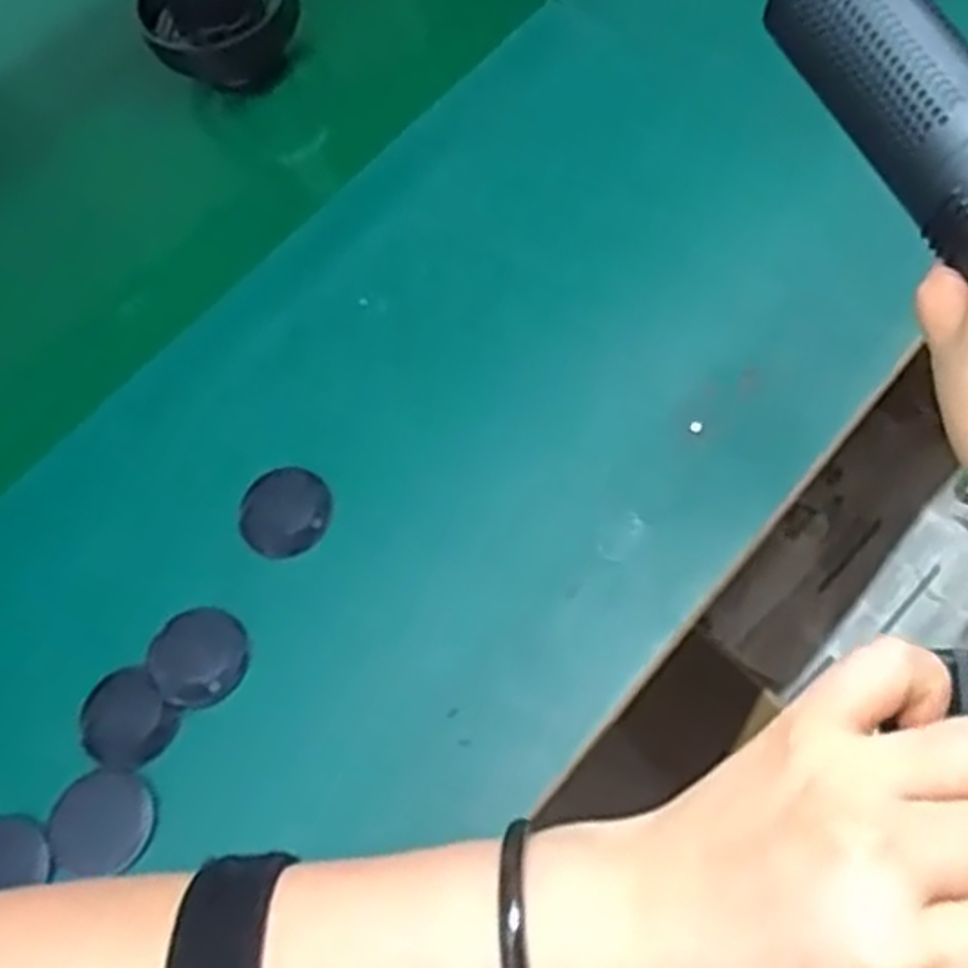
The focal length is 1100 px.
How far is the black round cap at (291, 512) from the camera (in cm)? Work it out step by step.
Endpoints: (238, 512), (332, 512)
Real size: about 5.3 cm
Size in pixels = 332 - 238 = 94 px
Depth = focal length * real size / size in pixels = 1100 * 5.3 / 94 = 62.0 cm
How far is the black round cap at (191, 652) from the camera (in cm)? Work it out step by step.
Endpoints: (145, 660), (249, 660)
Real size: about 5.5 cm
Size in pixels = 249 - 145 = 104 px
Depth = focal length * real size / size in pixels = 1100 * 5.5 / 104 = 58.2 cm
